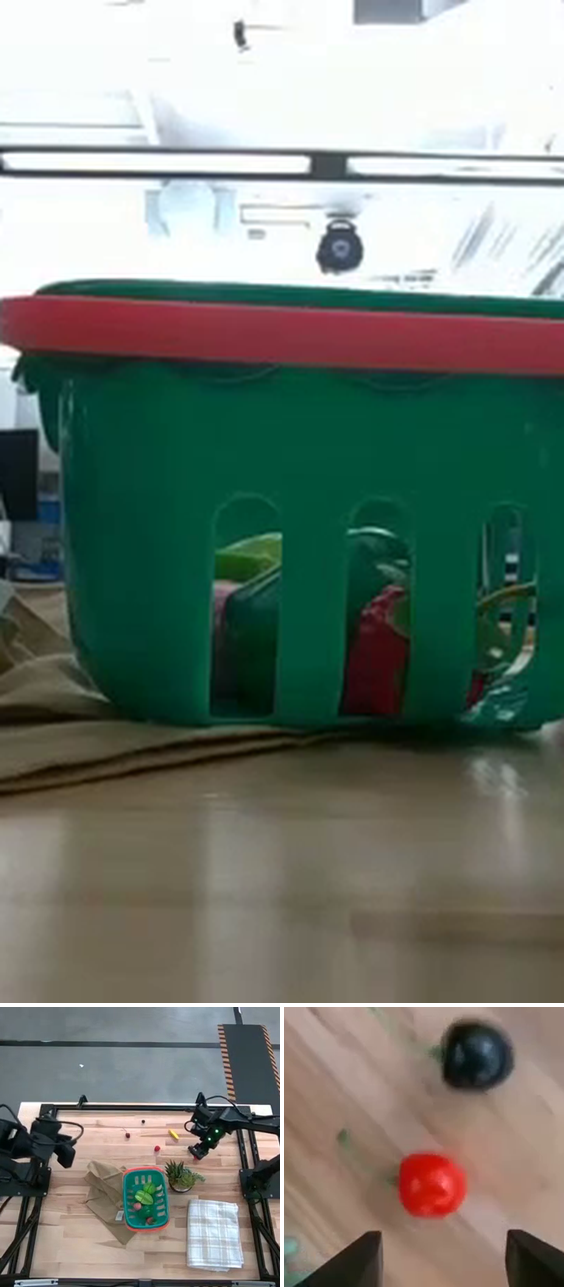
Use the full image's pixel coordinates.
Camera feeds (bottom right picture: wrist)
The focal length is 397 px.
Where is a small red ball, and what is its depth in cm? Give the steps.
Position in the image: (432, 1187)
Endpoints: (398, 1185), (467, 1185)
Apparent span = 467 - 398 = 69 px
True span ≈ 2.5 cm
Distance from the camera = focal length × true span / apparent span = 397 × 2.5 / 69 = 14.4 cm
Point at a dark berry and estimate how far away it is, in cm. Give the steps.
Position in the image: (477, 1055)
Endpoints: (439, 1055), (513, 1055)
Apparent span = 513 - 439 = 74 px
True span ≈ 2.4 cm
Distance from the camera = focal length × true span / apparent span = 397 × 2.4 / 74 = 12.9 cm
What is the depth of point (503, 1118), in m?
0.145
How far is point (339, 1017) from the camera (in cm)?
14.5
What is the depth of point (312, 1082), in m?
0.155
